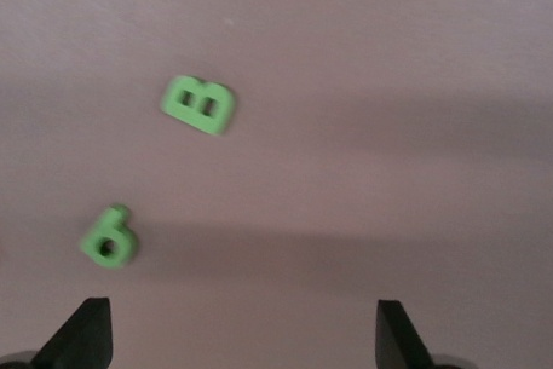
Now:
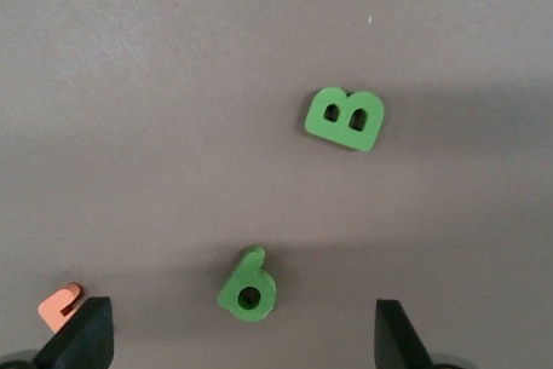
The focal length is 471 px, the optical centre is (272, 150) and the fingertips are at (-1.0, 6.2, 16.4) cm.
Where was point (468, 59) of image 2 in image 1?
[313, 67]
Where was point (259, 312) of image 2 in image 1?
[116, 262]
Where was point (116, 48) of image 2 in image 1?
[12, 20]
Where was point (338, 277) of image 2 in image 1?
[187, 241]
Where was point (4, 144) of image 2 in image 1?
out of view
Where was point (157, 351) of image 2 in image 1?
[30, 284]
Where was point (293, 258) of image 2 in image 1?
[150, 220]
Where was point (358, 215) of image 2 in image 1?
[207, 190]
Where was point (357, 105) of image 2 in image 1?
[209, 95]
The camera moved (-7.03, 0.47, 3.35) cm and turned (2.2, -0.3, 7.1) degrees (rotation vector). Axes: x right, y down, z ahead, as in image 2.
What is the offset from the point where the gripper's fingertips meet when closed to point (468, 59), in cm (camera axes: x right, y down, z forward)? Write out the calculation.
In image 1: (313, 67)
Lens distortion: small
Without the rotation = (313, 67) rotated by (-2.2, 0.3, -7.1) degrees = (306, 81)
Shift in x = 306 − 468 = -162 px
Pixels from centre = 306 − 272 = 34 px
Depth = (focal length × move right − pixels from centre × move ahead) ÷ shift = (471 × (-7.03) − 34 × 3.35) ÷ (-162) = (-3311.13 − 113.9) ÷ (-162) = -3425.03 ÷ (-162) = 21.1 cm
Right of the camera = (x − centre x) × depth ÷ focal length = (468 − 272) × 21.1 ÷ 471 = 8.8 cm
Down from the camera = (y − centre y) × depth ÷ focal length = (59 − 150) × 21.1 ÷ 471 = -4.1 cm
Offset = (right, down, depth) − fingertips = (8.8, -4.1, 21.1) − (-1.0, 6.2, 16.4) = (9.8, -10.3, 4.7) cm
Would the fingertips close on that exact spot? no
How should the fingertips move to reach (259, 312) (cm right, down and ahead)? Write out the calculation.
In image 1: (116, 262)
Lens distortion: small
Without the rotation = (116, 262) rotated by (-2.2, 0.3, -7.1) degrees = (133, 300)
Shift in x = 133 − 259 = -126 px
Pixels from centre = 133 − 272 = -139 px
Depth = (focal length × move right − pixels from centre × move ahead) ÷ shift = (471 × (-7.03) − (-139) × 3.35) ÷ (-126) = (-3311.13 − (-465.65)) ÷ (-126) = -2845.48 ÷ (-126) = 22.6 cm
Right of the camera = (x − centre x) × depth ÷ focal length = (259 − 272) × 22.6 ÷ 471 = -0.6 cm
Down from the camera = (y − centre y) × depth ÷ focal length = (312 − 150) × 22.6 ÷ 471 = 7.8 cm
Offset = (right, down, depth) − fingertips = (-0.6, 7.8, 22.6) − (-1.0, 6.2, 16.4) = (0.4, 1.6, 6.2) cm
Would the fingertips close on that exact spot? no
